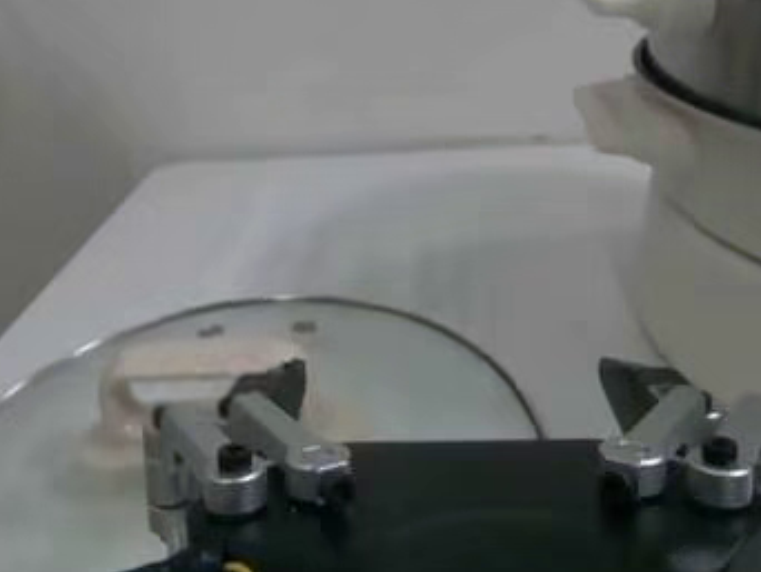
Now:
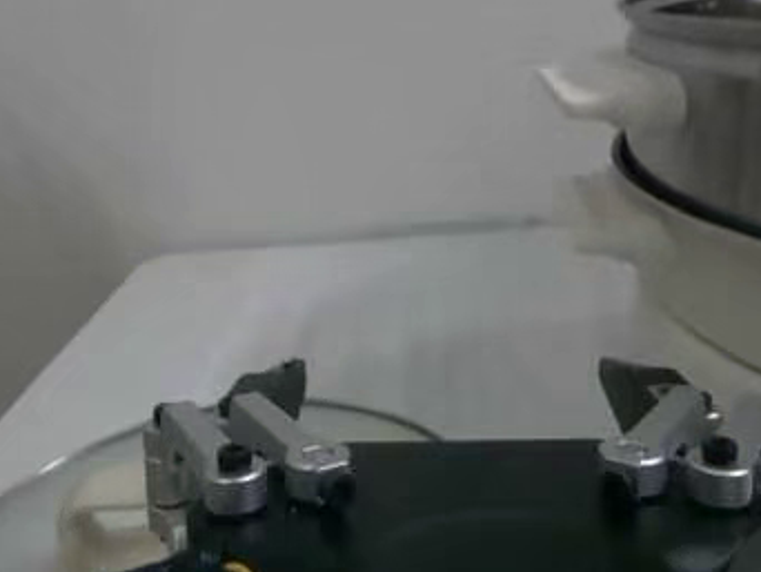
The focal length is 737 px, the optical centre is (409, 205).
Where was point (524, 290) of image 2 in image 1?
[532, 203]
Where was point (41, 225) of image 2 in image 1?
[51, 131]
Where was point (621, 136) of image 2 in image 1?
[643, 43]
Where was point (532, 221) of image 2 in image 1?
[541, 139]
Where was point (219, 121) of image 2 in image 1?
[230, 29]
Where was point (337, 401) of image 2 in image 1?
[351, 300]
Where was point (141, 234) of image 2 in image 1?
[151, 143]
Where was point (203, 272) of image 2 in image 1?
[214, 180]
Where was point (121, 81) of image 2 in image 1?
out of view
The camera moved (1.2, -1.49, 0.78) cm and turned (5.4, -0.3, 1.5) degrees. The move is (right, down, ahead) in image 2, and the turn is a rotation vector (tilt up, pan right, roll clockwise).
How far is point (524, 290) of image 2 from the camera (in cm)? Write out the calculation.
Same point in image 1: (532, 203)
Lens distortion: small
With the camera's turn undone = (532, 203) rotated by (-5.4, 0.3, -1.5) degrees = (537, 269)
Disparity in y = 269 - 290 = -21 px
Pixels from centre = 269 - 205 = 64 px
Depth = (focal length * move down - pixels from centre * move ahead) / disparity = (737 * (-1.49) - 64 * 0.78) / (-21) = (-1098.13 - 49.92) / (-21) = -1148.05 / (-21) = 54.7 cm
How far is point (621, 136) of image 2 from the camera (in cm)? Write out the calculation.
Same point in image 1: (643, 43)
Lens distortion: small
With the camera's turn undone = (643, 43) rotated by (-5.4, 0.3, -1.5) degrees = (640, 108)
Disparity in y = 108 - 136 = -28 px
Pixels from centre = 108 - 205 = -97 px
Depth = (focal length * move down - pixels from centre * move ahead) / disparity = (737 * (-1.49) - (-97) * 0.78) / (-28) = (-1098.13 - (-75.66)) / (-28) = -1022.47 / (-28) = 36.5 cm
